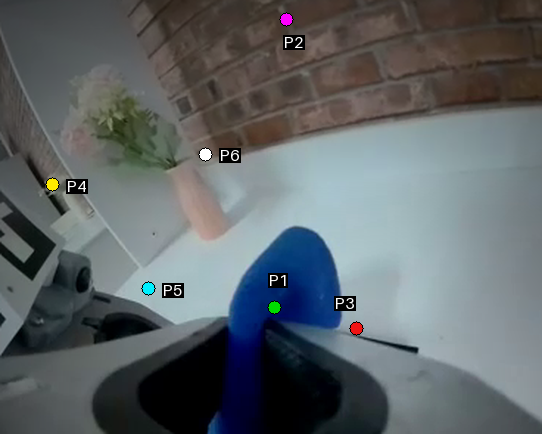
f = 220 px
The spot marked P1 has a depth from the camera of ten centimetres.
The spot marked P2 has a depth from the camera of twenty-nine centimetres.
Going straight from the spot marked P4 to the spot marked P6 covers one hundred seventeen centimetres.
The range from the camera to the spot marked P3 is seventeen centimetres.
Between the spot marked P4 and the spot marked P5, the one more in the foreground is the spot marked P5.
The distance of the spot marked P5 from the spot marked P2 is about forty-eight centimetres.
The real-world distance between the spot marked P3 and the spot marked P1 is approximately ten centimetres.
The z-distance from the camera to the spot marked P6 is fifty-four centimetres.
